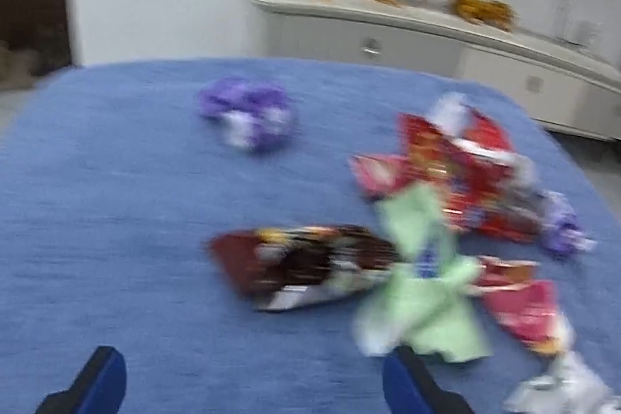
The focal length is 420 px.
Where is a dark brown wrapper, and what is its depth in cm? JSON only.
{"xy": [302, 263], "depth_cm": 21.7}
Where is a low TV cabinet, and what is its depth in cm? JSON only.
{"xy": [466, 50], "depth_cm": 109.0}
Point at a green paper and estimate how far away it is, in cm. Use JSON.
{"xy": [418, 297], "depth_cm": 20.4}
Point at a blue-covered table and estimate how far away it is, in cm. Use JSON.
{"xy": [124, 256], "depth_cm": 24.4}
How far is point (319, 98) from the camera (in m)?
0.397
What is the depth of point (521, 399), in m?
0.174
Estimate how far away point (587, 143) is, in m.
1.479
